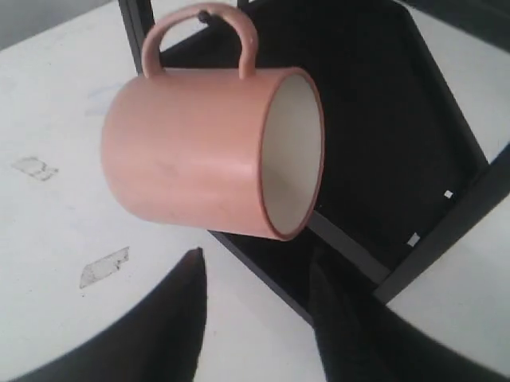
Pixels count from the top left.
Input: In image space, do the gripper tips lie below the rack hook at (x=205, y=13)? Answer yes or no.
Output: Yes.
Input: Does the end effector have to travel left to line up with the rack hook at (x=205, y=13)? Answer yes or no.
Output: Yes.
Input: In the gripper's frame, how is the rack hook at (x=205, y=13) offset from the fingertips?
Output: 0.8 inches to the left, 3.0 inches up, 2.8 inches forward.
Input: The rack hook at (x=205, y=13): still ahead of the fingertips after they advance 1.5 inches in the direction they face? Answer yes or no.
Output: Yes.
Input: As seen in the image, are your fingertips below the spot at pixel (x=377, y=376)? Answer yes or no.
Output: No.
